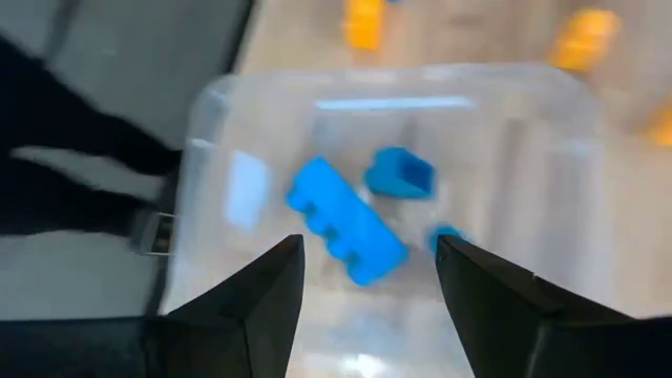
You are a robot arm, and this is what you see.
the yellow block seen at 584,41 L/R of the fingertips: Right
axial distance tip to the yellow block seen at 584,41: 24.9cm
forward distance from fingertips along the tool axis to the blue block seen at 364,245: 18.2cm
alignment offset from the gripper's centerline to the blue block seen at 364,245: 1.0cm to the right; 10.3cm down
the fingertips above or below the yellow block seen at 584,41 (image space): Below
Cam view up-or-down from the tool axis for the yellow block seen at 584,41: Up
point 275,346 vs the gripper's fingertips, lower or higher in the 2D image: Lower
